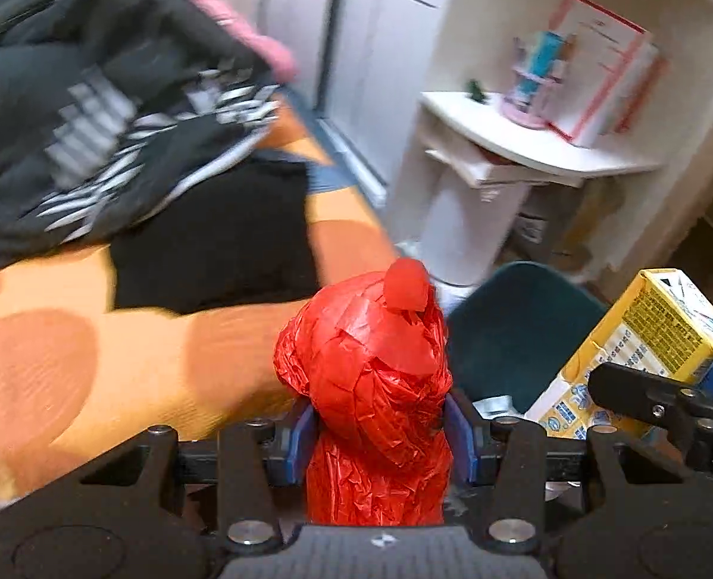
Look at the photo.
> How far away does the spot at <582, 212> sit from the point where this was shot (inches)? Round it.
approx. 38 in
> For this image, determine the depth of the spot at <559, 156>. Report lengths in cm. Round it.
approx. 71 cm
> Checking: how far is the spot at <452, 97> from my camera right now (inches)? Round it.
approx. 30 in
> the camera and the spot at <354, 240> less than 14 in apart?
no
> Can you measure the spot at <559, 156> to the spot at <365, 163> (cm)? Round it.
approx. 56 cm
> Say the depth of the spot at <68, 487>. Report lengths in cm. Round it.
approx. 6 cm
